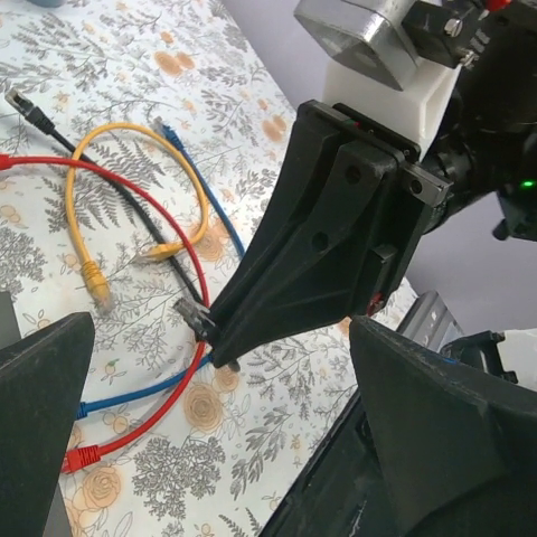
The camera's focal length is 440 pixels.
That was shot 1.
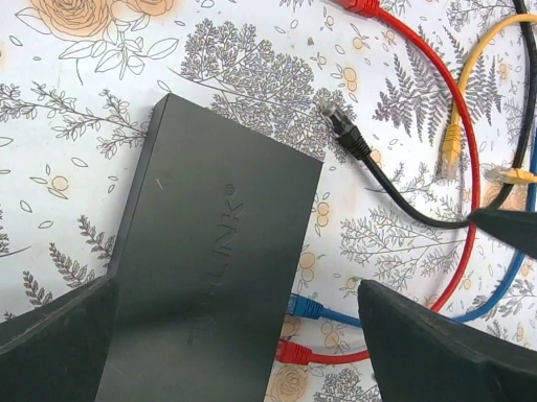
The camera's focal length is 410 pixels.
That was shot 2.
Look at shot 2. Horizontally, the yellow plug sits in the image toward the right.
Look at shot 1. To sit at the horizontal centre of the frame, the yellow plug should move right.
